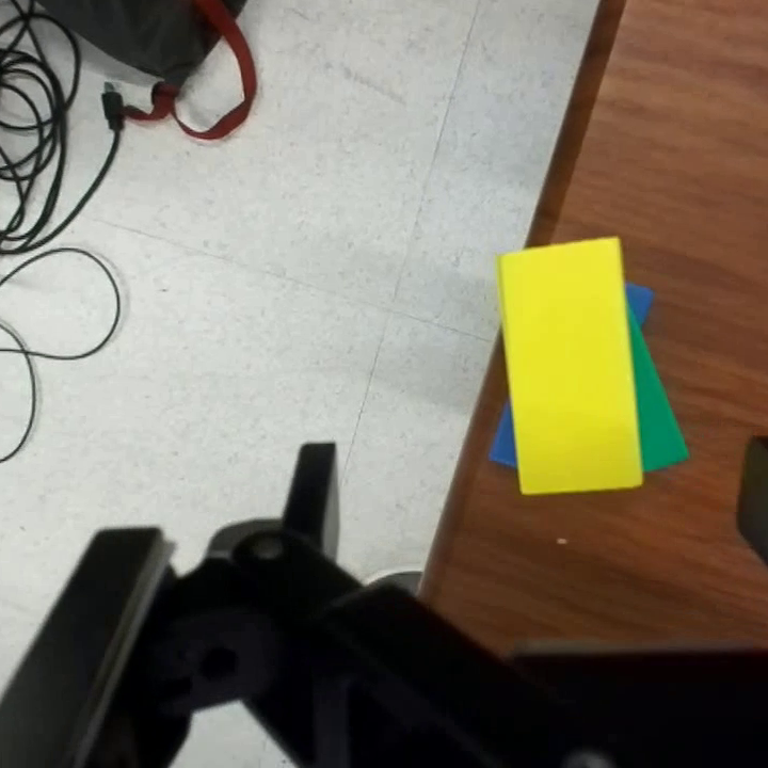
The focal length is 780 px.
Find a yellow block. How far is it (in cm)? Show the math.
Position in the image: (572, 367)
Endpoints: (557, 246), (582, 491)
Apparent span = √((582 - 557)² + (491 - 246)²) = 246 px
Real span ≈ 5.8 cm
Distance = focal length × real span / apparent span = 780 × 5.8 / 246 = 18.4 cm
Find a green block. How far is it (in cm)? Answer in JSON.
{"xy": [657, 416], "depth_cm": 19.6}
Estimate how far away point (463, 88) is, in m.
0.976
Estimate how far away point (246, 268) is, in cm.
106.2
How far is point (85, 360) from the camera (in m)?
1.130
